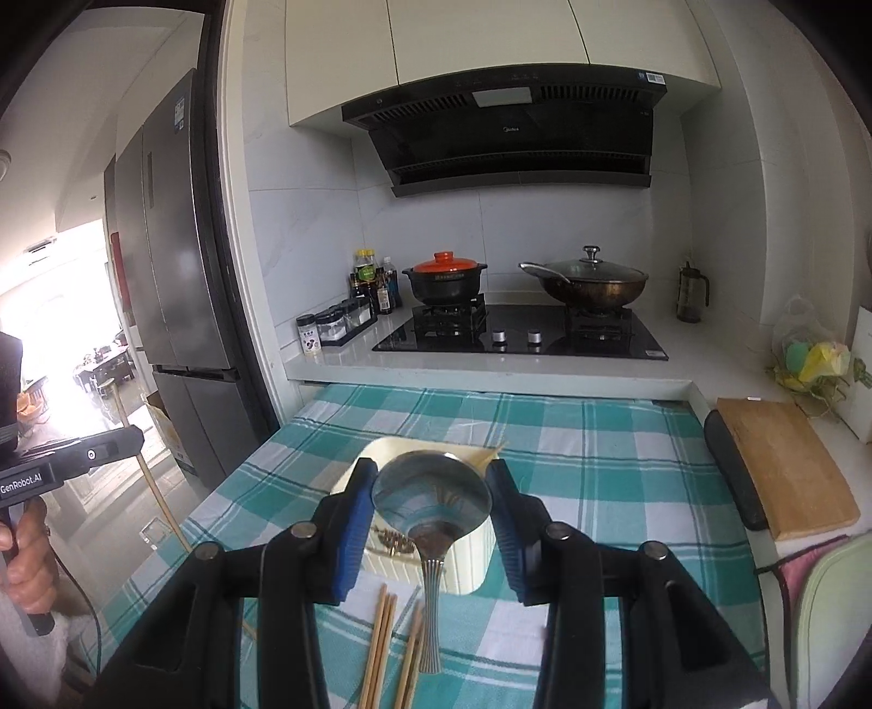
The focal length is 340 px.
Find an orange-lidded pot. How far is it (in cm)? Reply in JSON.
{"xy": [444, 281], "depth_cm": 88.7}
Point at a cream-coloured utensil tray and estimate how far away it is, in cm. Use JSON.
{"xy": [468, 567], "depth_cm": 29.5}
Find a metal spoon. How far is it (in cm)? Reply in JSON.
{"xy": [430, 493], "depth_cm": 11.2}
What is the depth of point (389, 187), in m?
1.138
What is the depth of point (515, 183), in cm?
92.5
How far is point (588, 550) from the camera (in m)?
0.064
